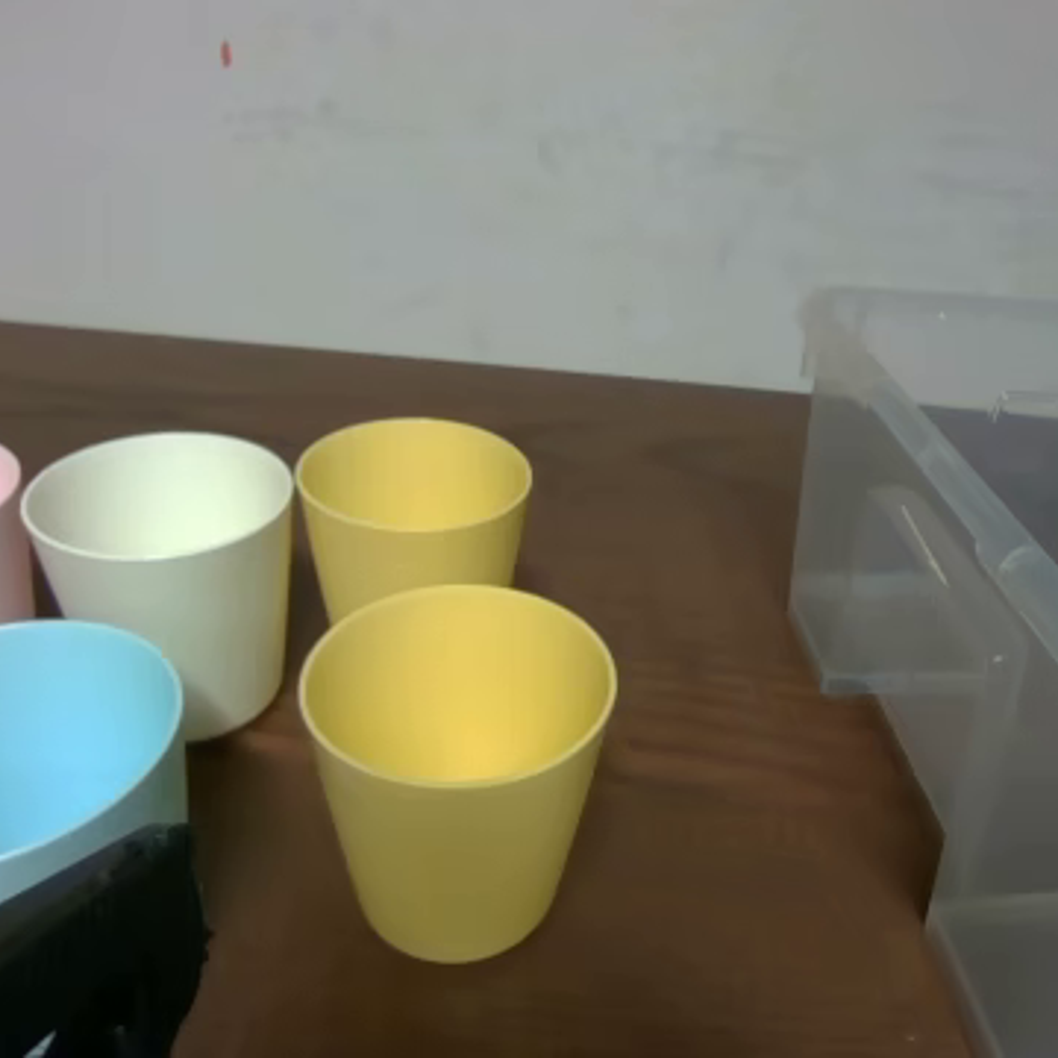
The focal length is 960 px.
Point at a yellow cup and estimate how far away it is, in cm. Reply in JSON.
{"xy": [459, 680], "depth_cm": 27.2}
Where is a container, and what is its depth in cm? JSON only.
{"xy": [1047, 439], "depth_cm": 40.8}
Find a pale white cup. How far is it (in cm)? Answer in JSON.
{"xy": [157, 509], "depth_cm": 32.5}
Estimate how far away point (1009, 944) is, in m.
0.257
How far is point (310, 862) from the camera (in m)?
0.284
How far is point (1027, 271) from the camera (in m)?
0.574
